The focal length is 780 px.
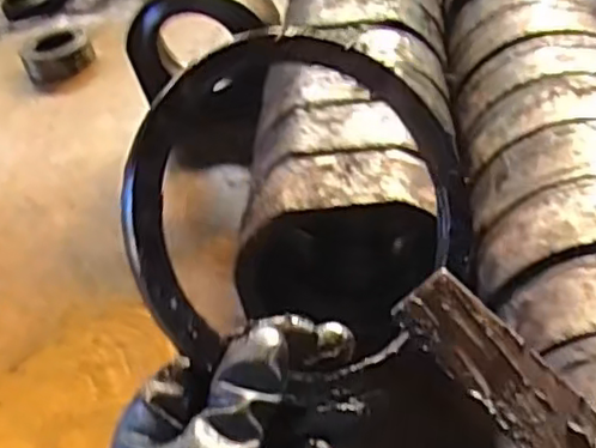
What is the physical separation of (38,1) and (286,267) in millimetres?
1518

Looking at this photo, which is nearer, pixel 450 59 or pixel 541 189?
pixel 541 189

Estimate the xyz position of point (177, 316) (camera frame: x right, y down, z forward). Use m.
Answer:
(-0.055, 0.043, 0.359)

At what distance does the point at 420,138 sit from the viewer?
0.439m

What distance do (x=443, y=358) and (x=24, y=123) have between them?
155.9 centimetres

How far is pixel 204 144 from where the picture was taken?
5.181ft

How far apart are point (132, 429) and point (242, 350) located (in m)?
0.061

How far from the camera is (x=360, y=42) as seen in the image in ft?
3.832

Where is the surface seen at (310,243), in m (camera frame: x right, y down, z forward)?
(0.018, 0.029, 1.128)

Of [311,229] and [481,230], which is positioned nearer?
[481,230]

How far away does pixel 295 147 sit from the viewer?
3.309 ft

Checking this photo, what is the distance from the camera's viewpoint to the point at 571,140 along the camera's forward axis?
3.096ft

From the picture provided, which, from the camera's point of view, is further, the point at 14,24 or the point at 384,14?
the point at 14,24

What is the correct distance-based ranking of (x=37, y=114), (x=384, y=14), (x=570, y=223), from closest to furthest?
1. (x=570, y=223)
2. (x=384, y=14)
3. (x=37, y=114)

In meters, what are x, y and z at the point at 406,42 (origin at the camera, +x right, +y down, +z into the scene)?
(0.170, -0.284, 1.212)

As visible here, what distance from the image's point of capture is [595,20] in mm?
1203

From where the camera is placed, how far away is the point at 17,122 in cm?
174.9

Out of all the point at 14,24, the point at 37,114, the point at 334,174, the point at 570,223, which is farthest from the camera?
the point at 14,24

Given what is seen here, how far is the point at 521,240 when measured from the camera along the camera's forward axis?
2.911 feet

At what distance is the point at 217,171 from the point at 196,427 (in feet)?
4.098

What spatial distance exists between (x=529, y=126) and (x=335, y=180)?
11.16 inches

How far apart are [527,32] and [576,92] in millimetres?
198

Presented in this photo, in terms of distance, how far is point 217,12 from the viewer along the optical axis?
152.7cm
